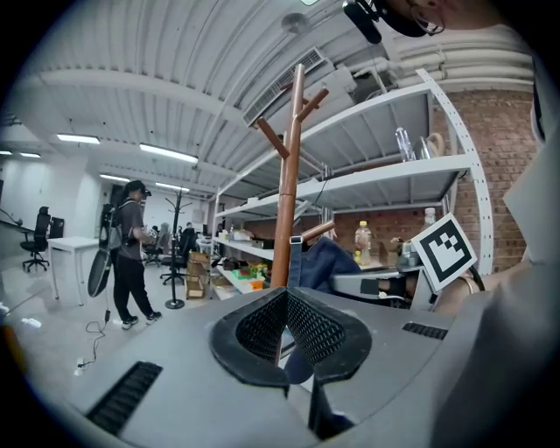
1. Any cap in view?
yes
